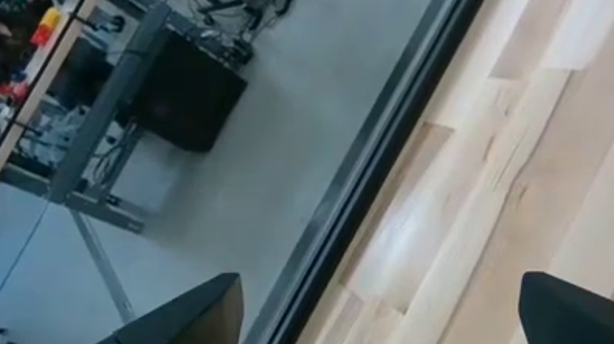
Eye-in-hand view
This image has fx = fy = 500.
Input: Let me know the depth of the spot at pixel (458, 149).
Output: About 0.43 m.
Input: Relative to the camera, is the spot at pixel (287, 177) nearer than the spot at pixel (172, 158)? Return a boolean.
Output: True
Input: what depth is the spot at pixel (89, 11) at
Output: About 2.59 m.
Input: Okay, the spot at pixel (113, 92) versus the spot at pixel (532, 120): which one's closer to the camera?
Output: The spot at pixel (532, 120).
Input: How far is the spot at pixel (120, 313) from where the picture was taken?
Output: About 2.76 m.
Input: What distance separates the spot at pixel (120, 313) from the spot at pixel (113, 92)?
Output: About 1.19 m.
